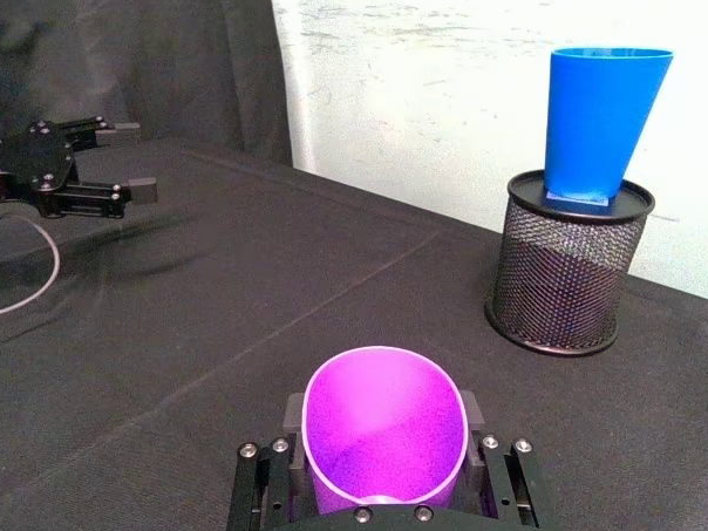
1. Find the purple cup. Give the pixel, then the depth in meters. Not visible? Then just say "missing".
x=383, y=430, 0.173 metres
